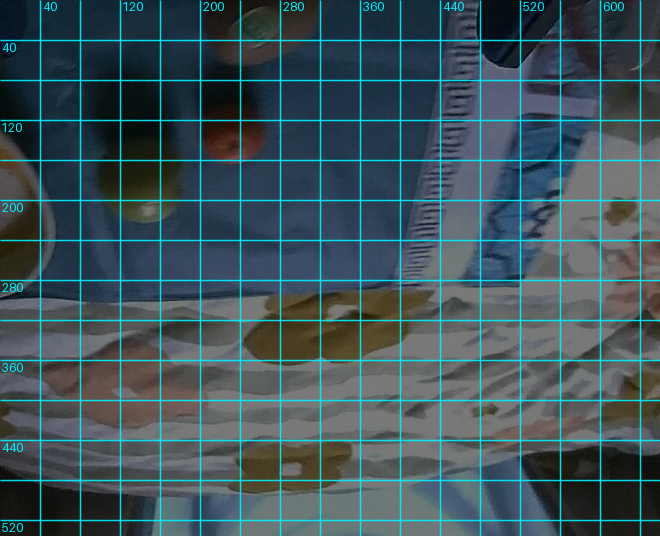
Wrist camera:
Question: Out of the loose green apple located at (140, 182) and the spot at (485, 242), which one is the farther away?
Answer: the spot at (485, 242)

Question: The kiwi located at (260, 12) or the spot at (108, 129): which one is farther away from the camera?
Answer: the spot at (108, 129)

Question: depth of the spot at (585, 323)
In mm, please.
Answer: 929 millimeters

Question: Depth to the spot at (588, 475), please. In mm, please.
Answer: 1492 millimeters

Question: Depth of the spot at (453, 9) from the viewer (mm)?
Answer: 286 millimeters

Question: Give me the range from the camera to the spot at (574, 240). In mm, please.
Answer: 755 millimeters

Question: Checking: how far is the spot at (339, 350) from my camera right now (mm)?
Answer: 843 millimeters

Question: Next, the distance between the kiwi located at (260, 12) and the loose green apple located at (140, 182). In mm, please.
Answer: 122 millimeters

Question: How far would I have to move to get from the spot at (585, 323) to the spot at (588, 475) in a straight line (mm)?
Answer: 872 millimeters

